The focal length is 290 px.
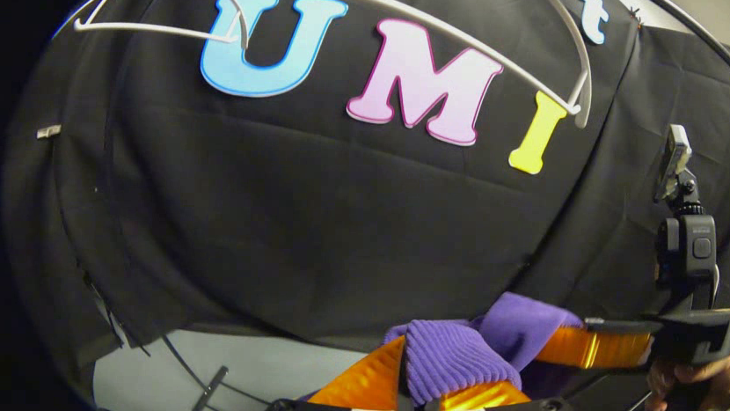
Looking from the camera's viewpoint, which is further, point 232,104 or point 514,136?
point 514,136

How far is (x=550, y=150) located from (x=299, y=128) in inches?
28.88

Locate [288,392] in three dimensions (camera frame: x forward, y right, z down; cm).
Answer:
(69.5, -28.2, 66.7)

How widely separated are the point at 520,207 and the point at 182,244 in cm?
101.3

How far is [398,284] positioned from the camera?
807mm

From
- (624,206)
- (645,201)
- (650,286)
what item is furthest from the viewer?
(624,206)

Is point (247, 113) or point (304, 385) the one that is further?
point (304, 385)

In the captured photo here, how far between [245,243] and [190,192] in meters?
0.21

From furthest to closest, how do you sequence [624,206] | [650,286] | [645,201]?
[624,206] > [645,201] > [650,286]

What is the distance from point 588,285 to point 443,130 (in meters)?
0.70

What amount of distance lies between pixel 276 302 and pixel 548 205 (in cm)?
94.8

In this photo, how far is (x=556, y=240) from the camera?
0.85 metres

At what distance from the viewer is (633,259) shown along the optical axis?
0.53 meters

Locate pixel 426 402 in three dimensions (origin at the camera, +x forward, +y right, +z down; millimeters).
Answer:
(75, 17, 80)

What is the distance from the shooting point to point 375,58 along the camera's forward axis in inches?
21.99

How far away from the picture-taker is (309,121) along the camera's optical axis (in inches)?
23.47

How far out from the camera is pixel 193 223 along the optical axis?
64.3 cm

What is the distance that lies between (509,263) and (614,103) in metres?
0.81

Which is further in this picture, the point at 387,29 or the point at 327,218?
the point at 327,218

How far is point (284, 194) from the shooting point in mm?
653

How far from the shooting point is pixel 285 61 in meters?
0.53

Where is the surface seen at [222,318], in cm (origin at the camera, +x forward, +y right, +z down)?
(78.6, -49.7, 41.4)

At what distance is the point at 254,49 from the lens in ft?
1.67
